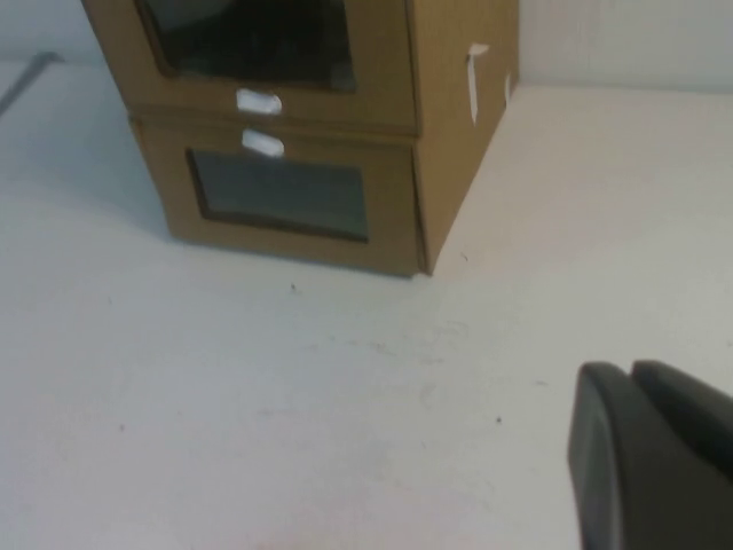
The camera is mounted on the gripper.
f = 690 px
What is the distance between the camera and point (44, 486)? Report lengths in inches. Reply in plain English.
The distance from the camera to point (44, 486) is 19.1 in.
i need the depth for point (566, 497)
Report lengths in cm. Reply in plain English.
Seen from the camera, point (566, 497) lies at a depth of 42.3 cm.
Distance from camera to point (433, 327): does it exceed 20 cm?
Yes
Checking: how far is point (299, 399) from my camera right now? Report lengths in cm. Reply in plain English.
The distance from the camera to point (299, 399) is 51.1 cm.
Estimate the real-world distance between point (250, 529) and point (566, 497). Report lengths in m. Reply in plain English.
A string stretched from point (250, 529) to point (566, 497) would measure 0.197 m.
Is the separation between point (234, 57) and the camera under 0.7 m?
Yes
